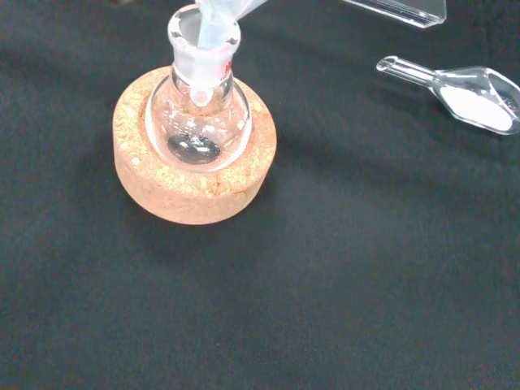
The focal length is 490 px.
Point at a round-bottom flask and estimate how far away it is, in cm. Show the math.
Pixel: (197, 117)
Opposite edges: (163, 80), (247, 102)
Apparent span = sqrt((247 - 163)**2 + (102 - 80)**2) = 87 px
Actual span ~ 4.0 cm
Distance from the camera = focal length * actual span / apparent span = 490 * 4.0 / 87 = 22.5 cm
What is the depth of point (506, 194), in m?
0.309
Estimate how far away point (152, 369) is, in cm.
20.9
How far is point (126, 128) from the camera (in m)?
0.228
